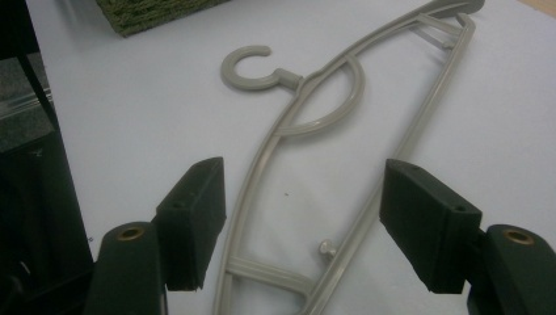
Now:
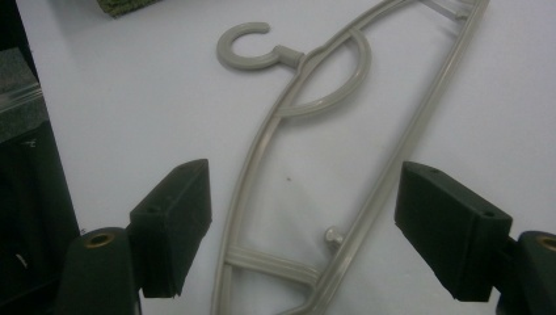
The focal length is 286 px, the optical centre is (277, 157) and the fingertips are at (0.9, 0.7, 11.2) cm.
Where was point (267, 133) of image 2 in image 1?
[267, 150]
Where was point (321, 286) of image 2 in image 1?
[315, 296]
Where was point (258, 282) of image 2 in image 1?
[256, 291]
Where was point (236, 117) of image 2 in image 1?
[238, 135]
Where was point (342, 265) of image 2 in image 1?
[335, 276]
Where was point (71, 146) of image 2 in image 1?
[80, 156]
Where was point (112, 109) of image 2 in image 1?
[120, 123]
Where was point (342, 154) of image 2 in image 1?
[337, 172]
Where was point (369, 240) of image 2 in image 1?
[360, 253]
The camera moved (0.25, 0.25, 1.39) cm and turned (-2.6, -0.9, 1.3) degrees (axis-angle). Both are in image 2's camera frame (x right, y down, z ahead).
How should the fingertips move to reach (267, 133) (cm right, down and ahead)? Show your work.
Same point in image 1: (267, 150)
Lens distortion: small
Without the rotation = (267, 150) rotated by (2.6, 0.9, -1.3) degrees = (271, 137)
Shift in x = 271 − 267 = 4 px, too small to triangulate
Depth ≈ 20.5 cm
Right of the camera = (x − centre x) × depth / focal length = (267 − 277) × 20.5 / 286 = -0.7 cm
Down from the camera = (y − centre y) × depth / focal length = (133 − 157) × 20.5 / 286 = -1.7 cm
From the fingertips = (right, down, depth) − fingertips = (-0.7, -1.7, 20.5) − (0.9, 0.7, 11.2) = (-1.6, -2.4, 9.3) cm
Between the fingers? no
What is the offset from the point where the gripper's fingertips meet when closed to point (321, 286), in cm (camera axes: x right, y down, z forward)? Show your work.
Same point in image 1: (315, 296)
Lens distortion: small
Without the rotation = (315, 296) rotated by (2.6, 0.9, -1.3) degrees = (322, 280)
Shift in y = 280 − 286 = -6 px, too small to triangulate
Depth ≈ 14.9 cm
Right of the camera = (x − centre x) × depth / focal length = (321 − 277) × 14.9 / 286 = 2.3 cm
Down from the camera = (y − centre y) × depth / focal length = (286 − 157) × 14.9 / 286 = 6.7 cm
From the fingertips = (right, down, depth) − fingertips = (2.3, 6.7, 14.9) − (0.9, 0.7, 11.2) = (1.4, 6.0, 3.7) cm
Between the fingers? no
